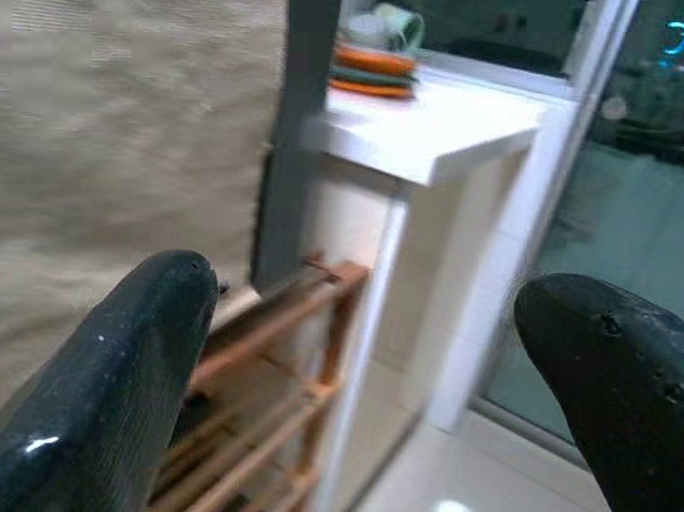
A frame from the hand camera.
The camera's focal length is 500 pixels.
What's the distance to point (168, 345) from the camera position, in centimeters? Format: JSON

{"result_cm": 7.7}

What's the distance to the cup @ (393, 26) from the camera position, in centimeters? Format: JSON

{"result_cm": 82.3}

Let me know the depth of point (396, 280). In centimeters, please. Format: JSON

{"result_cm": 64.0}

